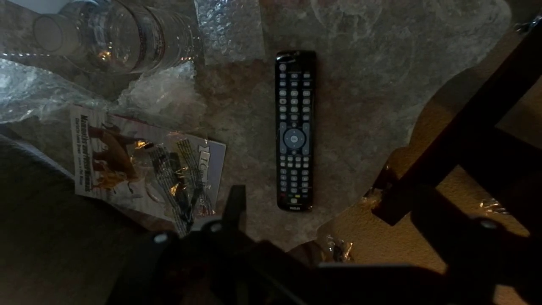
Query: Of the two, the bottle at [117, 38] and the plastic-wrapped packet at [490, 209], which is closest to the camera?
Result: bottle
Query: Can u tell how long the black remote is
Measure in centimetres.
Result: 20.2
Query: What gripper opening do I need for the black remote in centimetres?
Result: 4.3
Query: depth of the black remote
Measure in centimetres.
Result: 35.5
